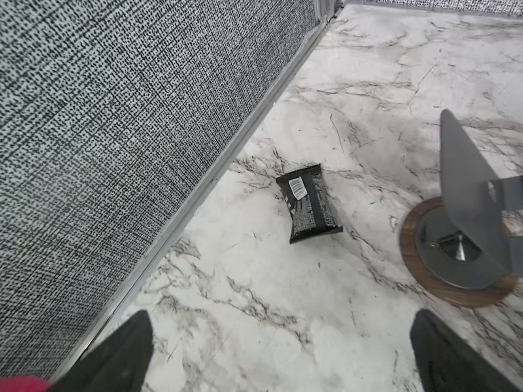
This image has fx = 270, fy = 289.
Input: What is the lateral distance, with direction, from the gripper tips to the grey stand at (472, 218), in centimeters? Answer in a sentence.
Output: The left/right gap between the gripper fingers and the grey stand at (472, 218) measures 11.2 cm right.
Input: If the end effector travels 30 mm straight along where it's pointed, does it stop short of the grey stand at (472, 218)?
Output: Yes
